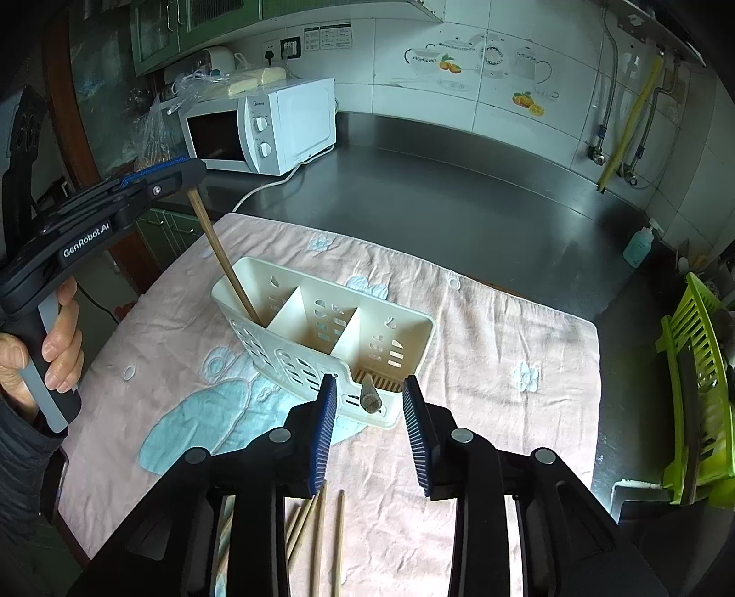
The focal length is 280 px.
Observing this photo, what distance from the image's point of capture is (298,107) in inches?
23.30

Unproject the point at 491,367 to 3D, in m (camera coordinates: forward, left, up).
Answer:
(0.350, -0.168, -0.074)

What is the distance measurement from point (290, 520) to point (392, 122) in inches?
39.53

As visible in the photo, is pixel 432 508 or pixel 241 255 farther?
pixel 241 255

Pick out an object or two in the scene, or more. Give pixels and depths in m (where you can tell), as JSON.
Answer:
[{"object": "cream perforated plastic utensil caddy", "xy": [322, 340], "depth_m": 0.304}, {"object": "lime-green slatted dish rack", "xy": [698, 368]}, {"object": "pale pink towel", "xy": [483, 368], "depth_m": 0.349}]

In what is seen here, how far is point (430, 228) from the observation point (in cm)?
55.2

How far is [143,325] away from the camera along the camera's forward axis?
37.6cm

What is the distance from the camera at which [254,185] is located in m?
0.677

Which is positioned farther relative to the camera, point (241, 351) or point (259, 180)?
point (259, 180)

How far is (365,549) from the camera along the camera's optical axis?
0.217m

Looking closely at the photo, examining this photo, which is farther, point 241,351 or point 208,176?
point 208,176

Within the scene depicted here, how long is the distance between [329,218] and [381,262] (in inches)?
7.12

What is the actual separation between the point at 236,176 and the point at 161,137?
0.476 meters

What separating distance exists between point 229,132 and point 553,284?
0.895 m

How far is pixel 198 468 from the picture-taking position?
0.060 meters

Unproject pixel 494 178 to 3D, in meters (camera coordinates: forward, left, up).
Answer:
(0.754, -0.405, 0.423)

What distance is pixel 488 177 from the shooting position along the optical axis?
2.482 feet

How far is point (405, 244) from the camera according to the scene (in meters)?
0.517
